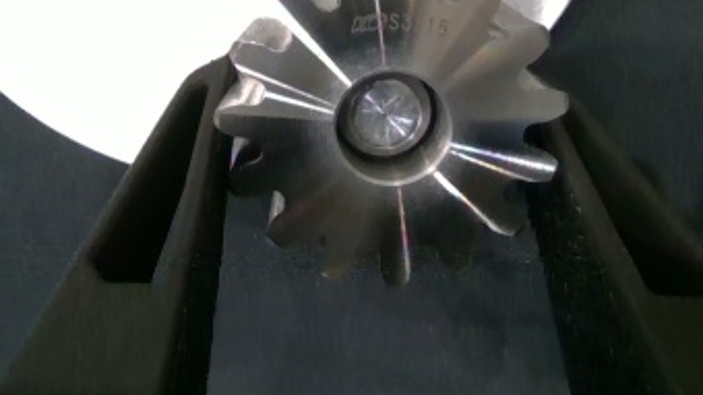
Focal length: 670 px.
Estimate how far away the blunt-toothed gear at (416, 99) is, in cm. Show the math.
Actual span ~ 5.0 cm
Endpoints: (232, 180), (547, 43)
Apparent span = sqrt((547 - 232)**2 + (180 - 43)**2) = 344 px
Distance = focal length * actual span / apparent span = 670 * 5.0 / 344 = 9.7 cm
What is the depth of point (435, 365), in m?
0.155
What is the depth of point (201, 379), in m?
0.082
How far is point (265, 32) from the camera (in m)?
0.100
